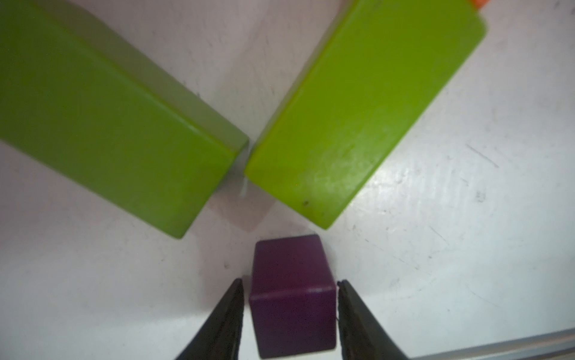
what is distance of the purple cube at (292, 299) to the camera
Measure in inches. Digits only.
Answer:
2.7
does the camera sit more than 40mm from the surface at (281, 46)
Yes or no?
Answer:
yes
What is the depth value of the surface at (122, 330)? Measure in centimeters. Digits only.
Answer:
10.3
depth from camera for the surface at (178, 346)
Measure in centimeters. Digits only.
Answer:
10.9
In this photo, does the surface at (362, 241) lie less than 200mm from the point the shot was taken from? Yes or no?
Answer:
yes
